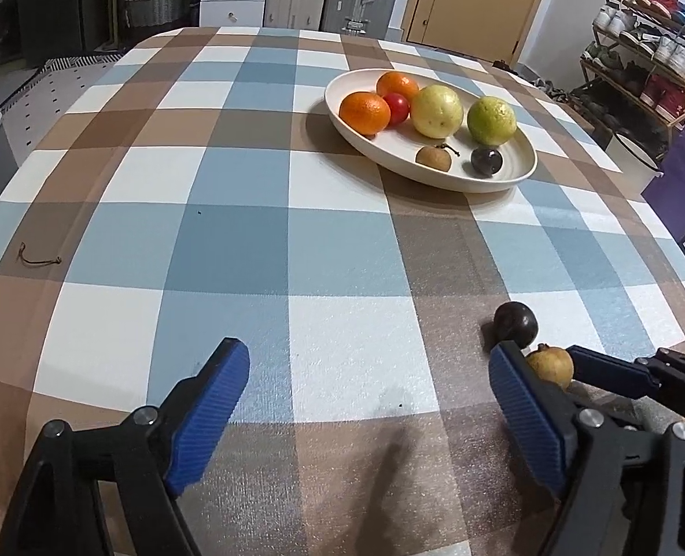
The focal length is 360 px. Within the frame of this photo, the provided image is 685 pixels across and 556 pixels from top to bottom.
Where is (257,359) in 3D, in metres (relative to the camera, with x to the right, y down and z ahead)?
(-0.039, 0.037, 0.156)

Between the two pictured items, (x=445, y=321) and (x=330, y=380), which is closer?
(x=330, y=380)

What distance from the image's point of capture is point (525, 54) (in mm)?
2032

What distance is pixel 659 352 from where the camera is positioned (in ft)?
0.487

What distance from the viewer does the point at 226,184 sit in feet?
0.728

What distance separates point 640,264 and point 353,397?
30.1cm

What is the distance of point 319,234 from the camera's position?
208 mm

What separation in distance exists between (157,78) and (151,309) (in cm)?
29.5

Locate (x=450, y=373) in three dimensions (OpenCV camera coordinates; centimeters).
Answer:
(5.3, 4.8, 16.6)

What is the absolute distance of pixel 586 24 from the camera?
1.383 metres

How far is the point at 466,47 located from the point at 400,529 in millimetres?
2724

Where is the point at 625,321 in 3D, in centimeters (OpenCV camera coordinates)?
(21.0, 3.9, 20.5)

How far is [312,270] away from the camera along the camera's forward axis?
19.2 centimetres

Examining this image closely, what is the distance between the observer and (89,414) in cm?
12.2

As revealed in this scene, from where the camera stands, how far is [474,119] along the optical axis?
0.940ft

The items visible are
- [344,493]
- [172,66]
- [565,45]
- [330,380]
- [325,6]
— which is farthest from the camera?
[565,45]

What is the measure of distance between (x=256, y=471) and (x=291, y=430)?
0.024 m

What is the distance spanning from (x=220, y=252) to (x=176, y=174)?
0.080m

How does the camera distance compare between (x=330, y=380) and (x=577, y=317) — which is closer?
(x=330, y=380)

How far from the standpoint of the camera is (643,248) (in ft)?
0.886

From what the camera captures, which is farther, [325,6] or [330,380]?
[325,6]

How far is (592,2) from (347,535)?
2.618 meters

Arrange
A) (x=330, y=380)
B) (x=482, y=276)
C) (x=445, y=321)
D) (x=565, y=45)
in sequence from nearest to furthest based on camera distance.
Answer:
1. (x=330, y=380)
2. (x=445, y=321)
3. (x=482, y=276)
4. (x=565, y=45)
